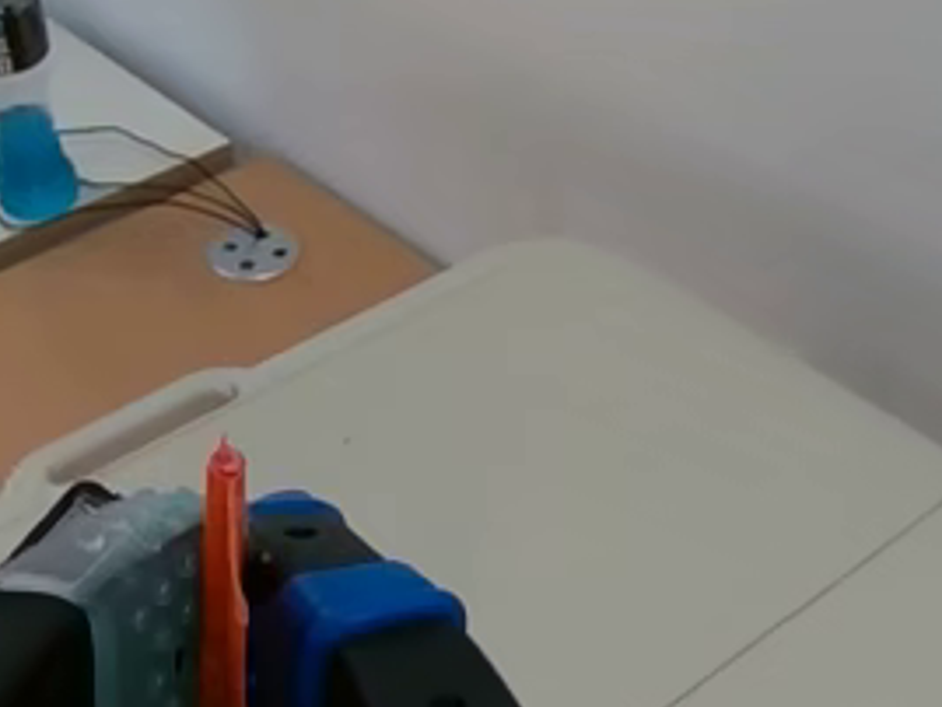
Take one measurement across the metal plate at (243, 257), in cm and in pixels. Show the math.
Real span ≈ 7.5 cm
Edge pixels: (208, 255), (299, 255)
Span in the image = 299 − 208 = 91 px
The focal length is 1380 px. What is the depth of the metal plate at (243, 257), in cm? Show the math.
Depth = focal length × real span / span in the image = 1380 × 7.5 / 91 = 113.7 cm
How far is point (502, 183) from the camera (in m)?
0.994
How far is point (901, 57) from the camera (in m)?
0.689
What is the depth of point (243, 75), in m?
1.210
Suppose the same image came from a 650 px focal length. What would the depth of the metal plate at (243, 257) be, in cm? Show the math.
Depth = focal length × real span / span in the image = 650 × 7.5 / 91 = 53.6 cm
